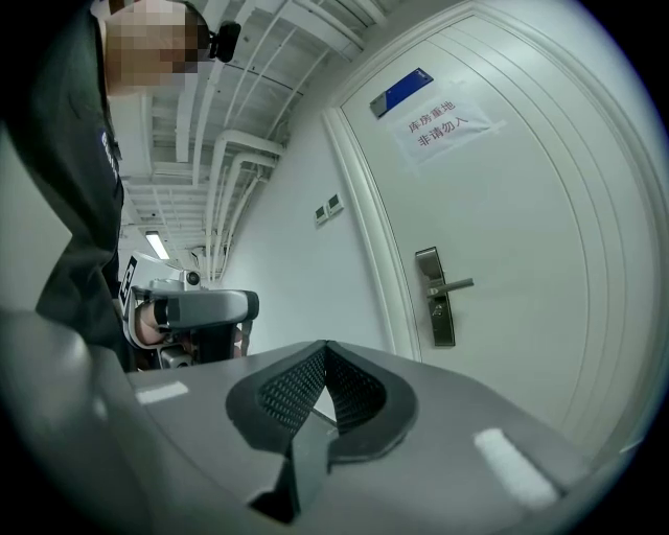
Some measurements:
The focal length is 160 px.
- How far off is point [366, 372] from whoever took this picture?
Options: 68 millimeters | 34 millimeters | 48 millimeters
- 68 millimeters
- Distance of point [430, 287] from the lens?
Options: 927 millimeters | 463 millimeters | 231 millimeters | 116 millimeters
- 463 millimeters
- Let me know the depth of the lock plate at [436, 302].
Options: 453 millimeters | 968 millimeters
- 453 millimeters
